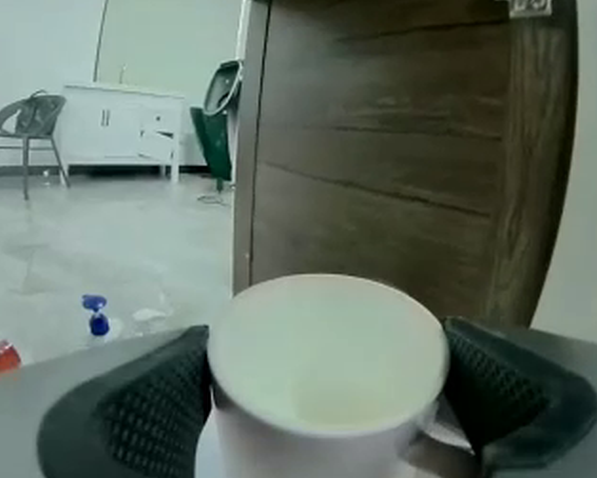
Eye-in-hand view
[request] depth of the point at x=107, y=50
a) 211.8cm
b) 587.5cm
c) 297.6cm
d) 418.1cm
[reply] a)
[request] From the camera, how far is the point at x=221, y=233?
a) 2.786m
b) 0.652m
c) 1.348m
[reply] c)
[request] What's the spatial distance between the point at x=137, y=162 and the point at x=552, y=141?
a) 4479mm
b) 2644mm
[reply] b)
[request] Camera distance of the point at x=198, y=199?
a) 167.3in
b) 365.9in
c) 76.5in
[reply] c)
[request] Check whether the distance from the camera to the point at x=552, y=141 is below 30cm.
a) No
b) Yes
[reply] b)
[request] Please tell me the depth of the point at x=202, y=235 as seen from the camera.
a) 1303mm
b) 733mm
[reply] a)
